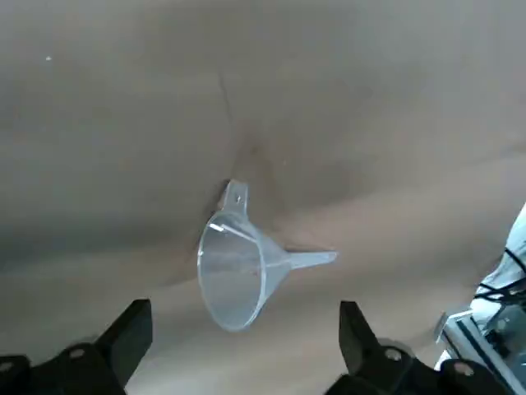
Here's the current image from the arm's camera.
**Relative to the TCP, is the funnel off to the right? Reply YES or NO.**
NO

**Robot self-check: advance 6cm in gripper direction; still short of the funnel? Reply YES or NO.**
YES

